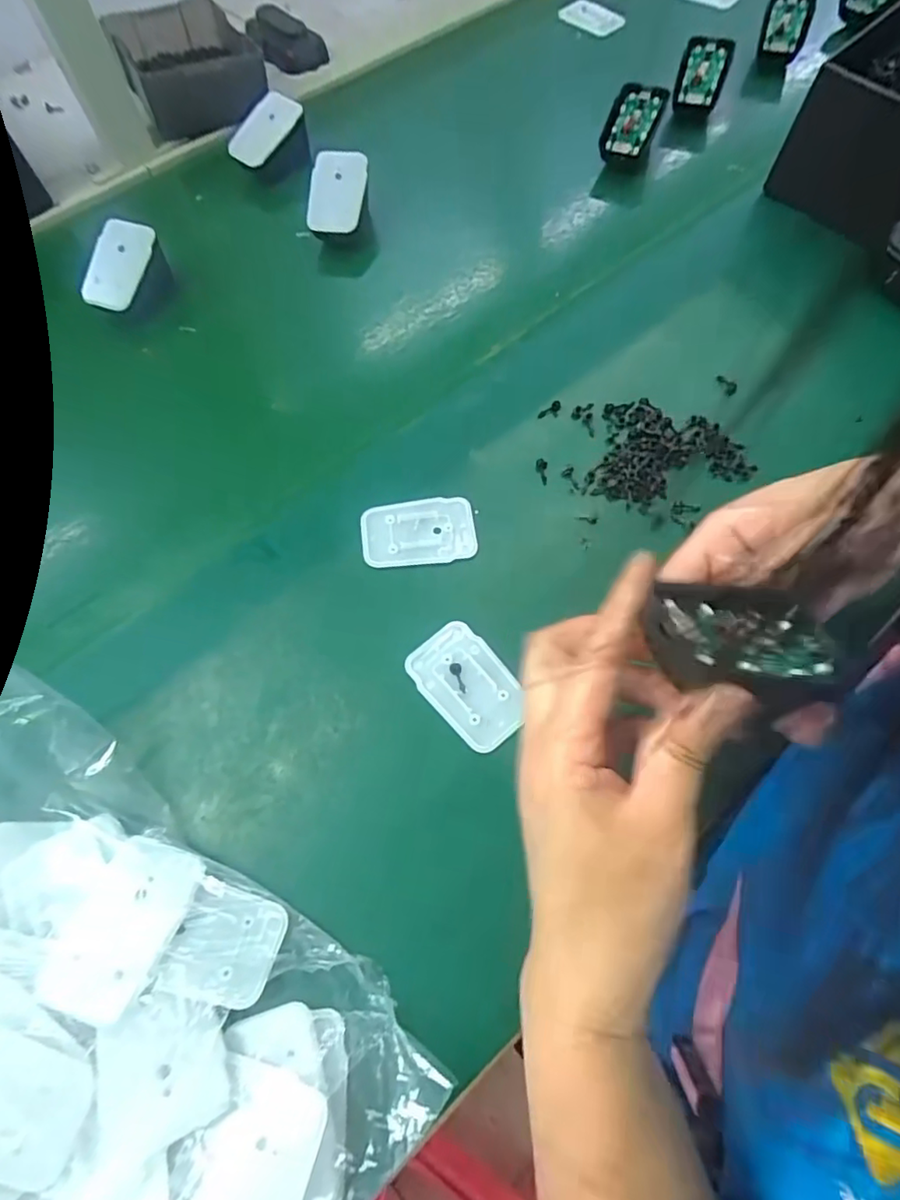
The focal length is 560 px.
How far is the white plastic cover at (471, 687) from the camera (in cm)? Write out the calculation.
Edge pixels: (429, 637), (512, 736)
Physical size ~ 7.2 cm
Size in the image = sqrt((512 - 429)**2 + (736 - 637)**2) = 129 px
Depth = focal length * physical size / size in the image = 560 * 7.2 / 129 = 31.3 cm
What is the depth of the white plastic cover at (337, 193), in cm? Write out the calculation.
Edge pixels: (342, 151), (332, 235)
Physical size ~ 7.0 cm
Size in the image = sqrt((342 - 332)**2 + (235 - 151)**2) = 85 px
Depth = focal length * physical size / size in the image = 560 * 7.0 / 85 = 46.1 cm
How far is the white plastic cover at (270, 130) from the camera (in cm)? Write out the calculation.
Edge pixels: (290, 98), (240, 163)
Physical size ~ 7.3 cm
Size in the image = sqrt((290 - 240)**2 + (163 - 98)**2) = 82 px
Depth = focal length * physical size / size in the image = 560 * 7.3 / 82 = 49.9 cm
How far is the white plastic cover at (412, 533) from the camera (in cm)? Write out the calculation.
Edge pixels: (361, 540), (475, 529)
Physical size ~ 7.2 cm
Size in the image = sqrt((475 - 361)**2 + (540 - 529)**2) = 115 px
Depth = focal length * physical size / size in the image = 560 * 7.2 / 115 = 35.1 cm
